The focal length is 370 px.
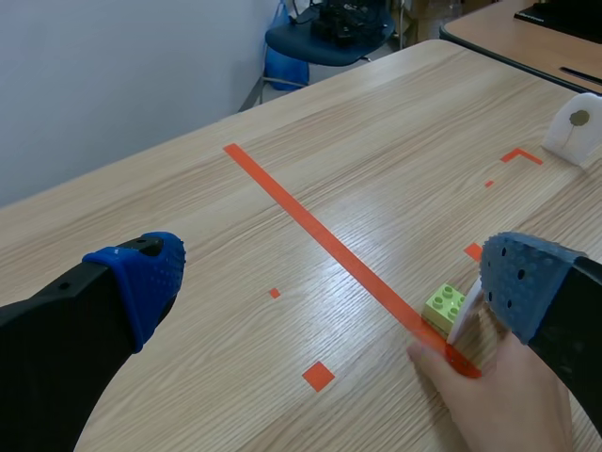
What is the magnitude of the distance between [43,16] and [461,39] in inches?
32.63

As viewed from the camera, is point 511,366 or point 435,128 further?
point 435,128

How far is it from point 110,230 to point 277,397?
10.43 inches

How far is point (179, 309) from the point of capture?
1.140ft

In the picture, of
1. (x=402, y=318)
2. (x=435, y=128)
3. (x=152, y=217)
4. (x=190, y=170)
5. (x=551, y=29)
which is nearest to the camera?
(x=402, y=318)

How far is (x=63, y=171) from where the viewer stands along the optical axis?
0.841 m

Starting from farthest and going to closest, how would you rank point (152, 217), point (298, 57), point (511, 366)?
point (298, 57) > point (152, 217) > point (511, 366)

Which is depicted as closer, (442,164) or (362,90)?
(442,164)

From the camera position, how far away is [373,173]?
1.556ft

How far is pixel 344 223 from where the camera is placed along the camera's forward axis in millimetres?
419

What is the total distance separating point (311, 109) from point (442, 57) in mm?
307

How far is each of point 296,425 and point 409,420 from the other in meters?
0.088

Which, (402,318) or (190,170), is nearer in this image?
(402,318)

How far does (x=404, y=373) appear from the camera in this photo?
1.012 ft

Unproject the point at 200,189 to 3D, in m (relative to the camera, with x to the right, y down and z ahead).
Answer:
(-0.128, -0.054, 0.456)

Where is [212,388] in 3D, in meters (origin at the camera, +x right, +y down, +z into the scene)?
(-0.076, 0.127, 0.301)

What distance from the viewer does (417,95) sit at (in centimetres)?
60.0

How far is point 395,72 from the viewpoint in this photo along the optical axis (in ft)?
2.136

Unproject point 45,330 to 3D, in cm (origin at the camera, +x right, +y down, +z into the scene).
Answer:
(-4.6, 1.7, 6.5)

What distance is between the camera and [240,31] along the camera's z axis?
4.980 feet

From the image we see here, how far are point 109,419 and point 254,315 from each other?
0.139 metres

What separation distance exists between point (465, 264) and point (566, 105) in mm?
266

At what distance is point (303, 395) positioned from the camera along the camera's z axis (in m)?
0.297
